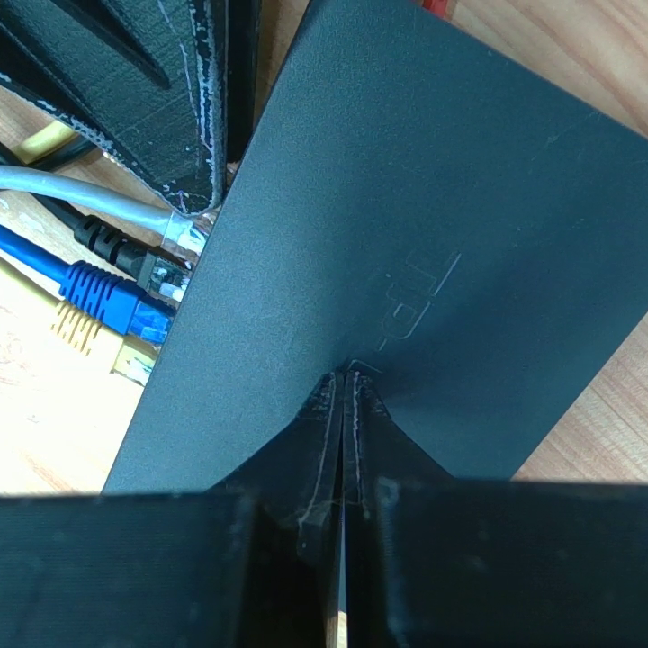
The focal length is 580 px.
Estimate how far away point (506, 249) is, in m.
0.133
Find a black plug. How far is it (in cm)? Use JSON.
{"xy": [110, 248], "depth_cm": 16.0}
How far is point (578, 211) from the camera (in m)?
0.128
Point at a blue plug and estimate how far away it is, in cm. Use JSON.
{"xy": [112, 295], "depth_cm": 15.8}
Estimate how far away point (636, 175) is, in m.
0.123
